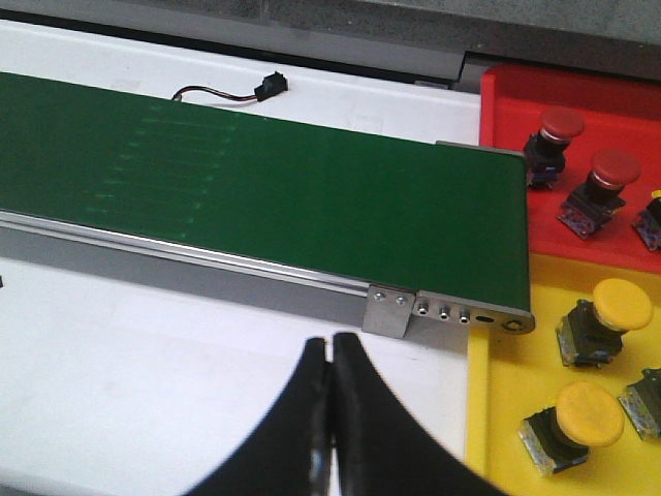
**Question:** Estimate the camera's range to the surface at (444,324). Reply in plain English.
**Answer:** The distance between the lens and the surface at (444,324) is 0.415 m.

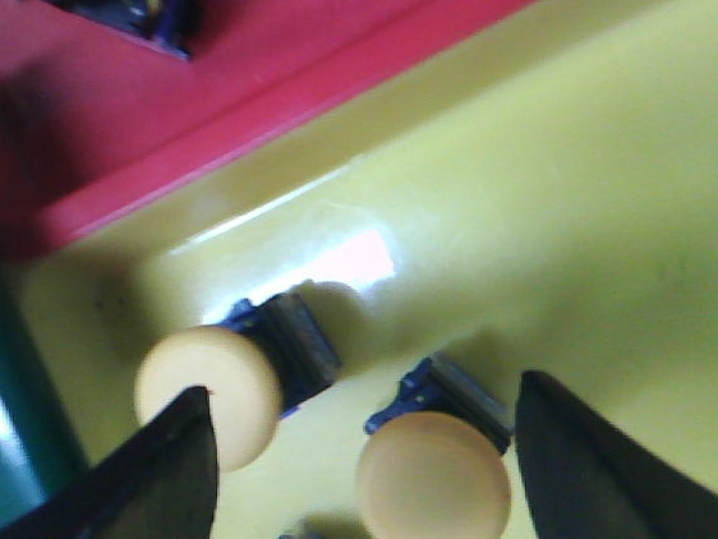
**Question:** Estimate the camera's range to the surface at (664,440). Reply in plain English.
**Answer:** The distance between the lens and the surface at (664,440) is 0.212 m.

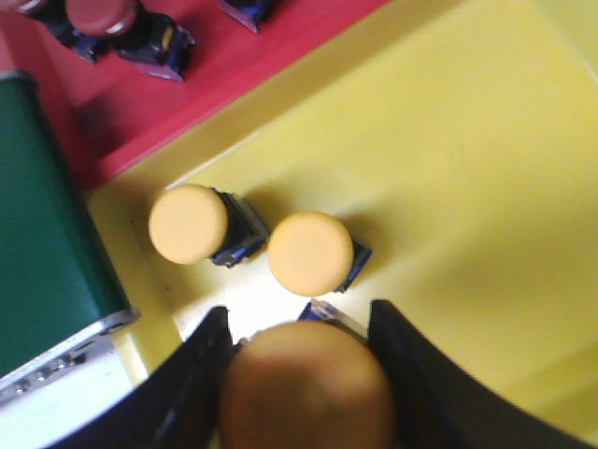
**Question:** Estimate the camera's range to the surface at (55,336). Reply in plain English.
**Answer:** The distance between the lens and the surface at (55,336) is 0.232 m.

